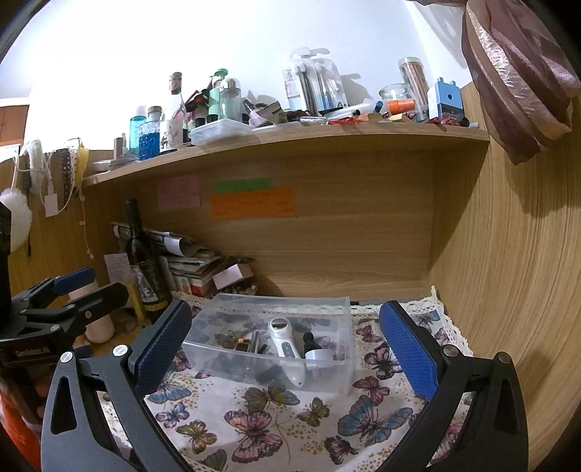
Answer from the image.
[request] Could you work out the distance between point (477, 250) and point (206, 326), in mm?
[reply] Roughly 478 millimetres.
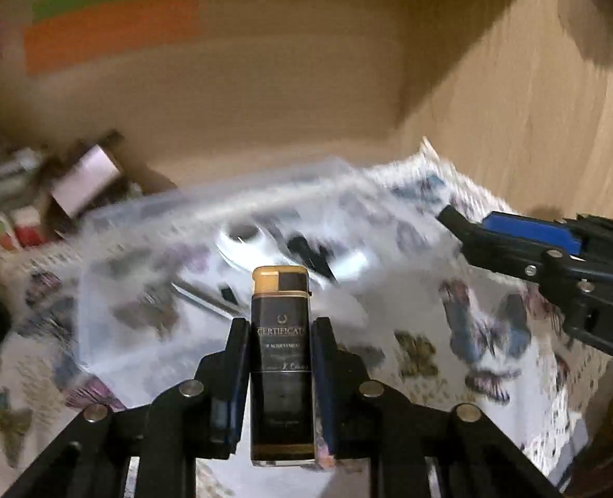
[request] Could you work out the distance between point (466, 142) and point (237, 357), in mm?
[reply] Roughly 425 millimetres.
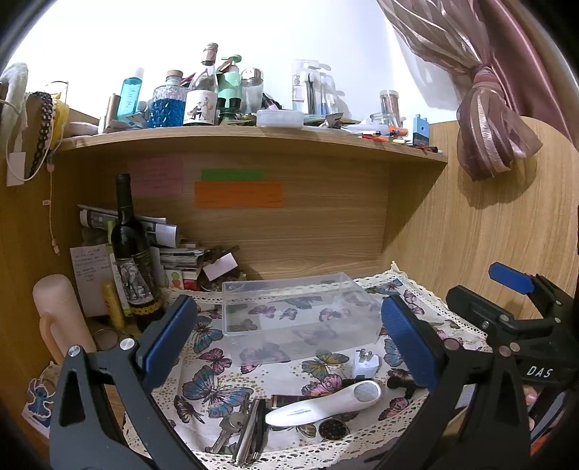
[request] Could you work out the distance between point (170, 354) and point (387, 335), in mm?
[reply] Roughly 397 millimetres.
